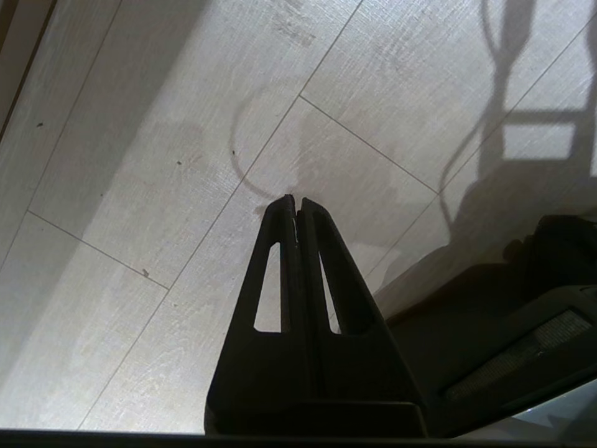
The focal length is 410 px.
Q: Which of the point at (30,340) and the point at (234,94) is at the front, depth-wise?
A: That would be the point at (234,94).
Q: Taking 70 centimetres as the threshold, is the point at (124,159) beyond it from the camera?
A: No.
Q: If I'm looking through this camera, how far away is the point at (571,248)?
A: About 43.7 centimetres.
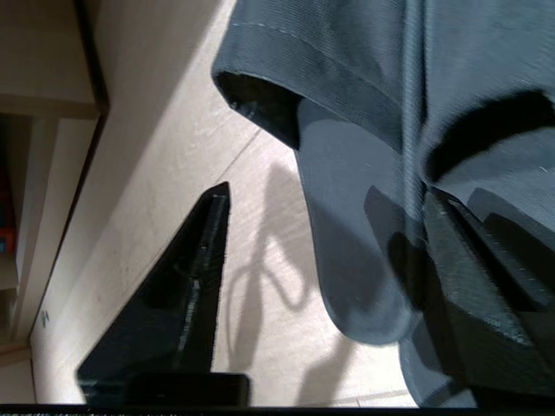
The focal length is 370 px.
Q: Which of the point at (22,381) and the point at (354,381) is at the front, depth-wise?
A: That would be the point at (354,381).
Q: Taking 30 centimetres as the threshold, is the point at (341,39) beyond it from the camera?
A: No.
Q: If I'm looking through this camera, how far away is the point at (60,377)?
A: About 109.2 centimetres.
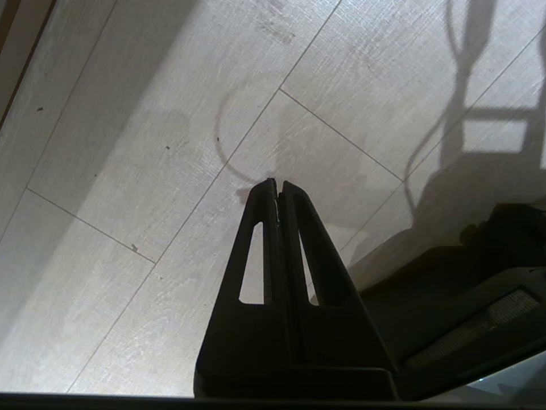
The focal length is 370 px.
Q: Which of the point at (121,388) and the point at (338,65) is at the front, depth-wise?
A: That would be the point at (338,65).
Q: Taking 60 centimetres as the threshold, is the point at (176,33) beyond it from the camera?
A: No.
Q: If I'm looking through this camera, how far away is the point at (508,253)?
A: About 44.5 centimetres.
